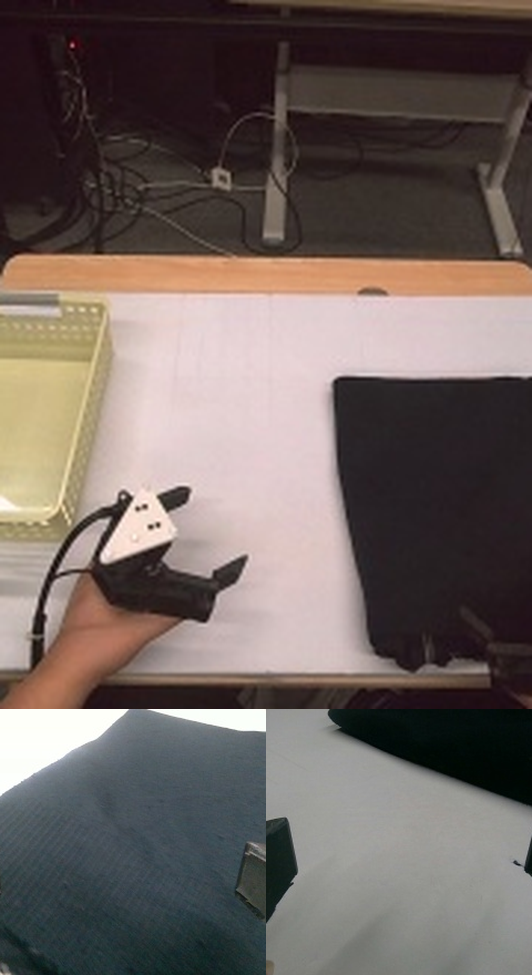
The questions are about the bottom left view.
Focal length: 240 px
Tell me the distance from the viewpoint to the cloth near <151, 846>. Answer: It's 181 millimeters away.
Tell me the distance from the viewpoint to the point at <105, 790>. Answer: It's 210 millimeters away.
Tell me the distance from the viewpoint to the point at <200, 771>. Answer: It's 252 millimeters away.
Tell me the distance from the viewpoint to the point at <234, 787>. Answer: It's 245 millimeters away.
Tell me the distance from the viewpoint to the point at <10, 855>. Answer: It's 140 millimeters away.
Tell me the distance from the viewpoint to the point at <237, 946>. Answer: It's 142 millimeters away.
